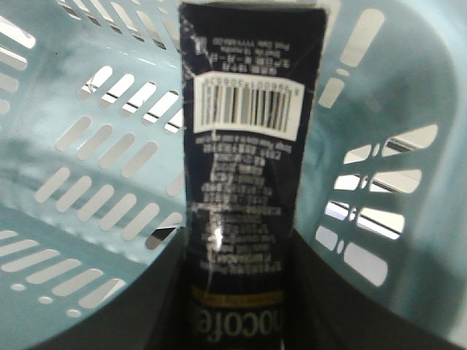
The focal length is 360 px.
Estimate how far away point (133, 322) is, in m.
0.066
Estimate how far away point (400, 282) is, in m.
0.104
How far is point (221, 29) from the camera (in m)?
0.085
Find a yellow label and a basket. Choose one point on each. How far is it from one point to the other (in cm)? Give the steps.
Yellow label: at (271, 298), depth: about 9.2 cm
Basket: at (93, 200), depth: about 26.8 cm
Gap in the image plane: about 11.4 cm
Depth gap = 26.8 - 9.2 = 17.6 cm
Straight-line distance = sqrt(gap in the image plane^2 + depth gap^2) = sqrt(11.4^2 + 17.6^2) = 21.0 cm
